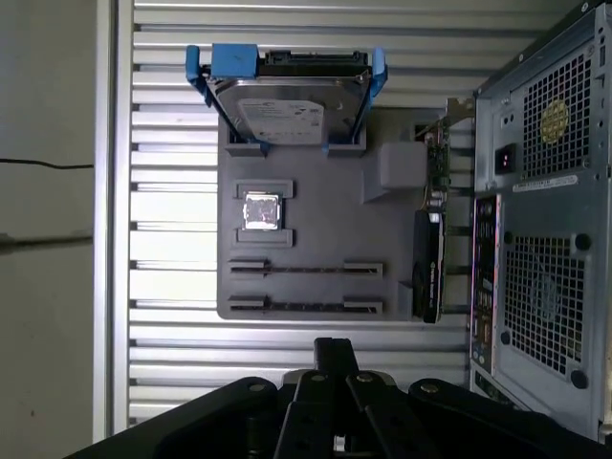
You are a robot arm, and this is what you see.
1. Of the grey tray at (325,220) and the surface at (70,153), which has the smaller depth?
The grey tray at (325,220)
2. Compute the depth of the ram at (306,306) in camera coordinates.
About 37.0 centimeters
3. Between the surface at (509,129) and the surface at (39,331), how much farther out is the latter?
About 85.6 centimeters
